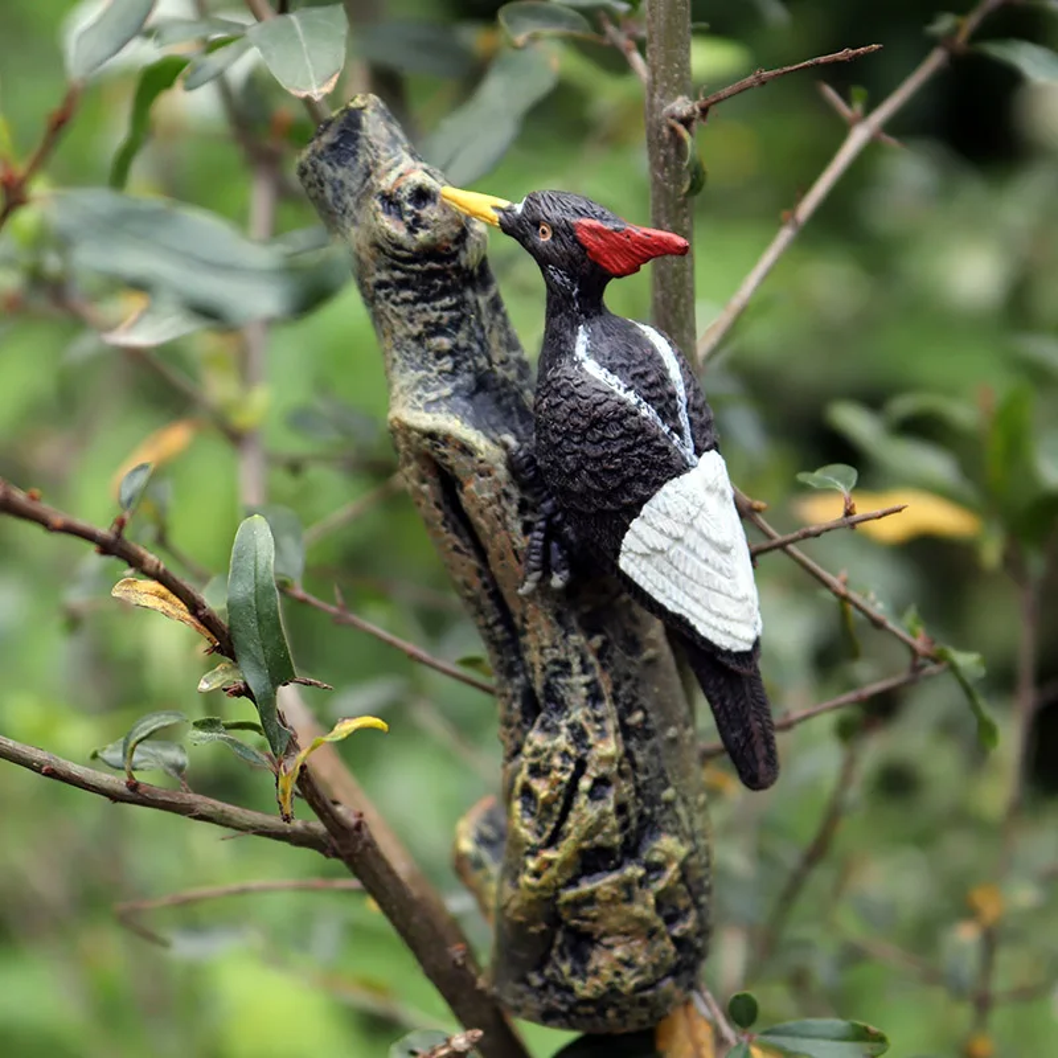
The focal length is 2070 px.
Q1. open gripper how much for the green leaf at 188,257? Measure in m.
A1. The green leaf at 188,257: about 0.013 metres.

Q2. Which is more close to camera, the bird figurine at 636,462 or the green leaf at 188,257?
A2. That's the bird figurine.

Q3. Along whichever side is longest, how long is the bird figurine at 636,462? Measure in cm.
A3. My estimate is 6.7 centimetres.

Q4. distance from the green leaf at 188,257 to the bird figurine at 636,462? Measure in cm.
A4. Around 8.6 centimetres.

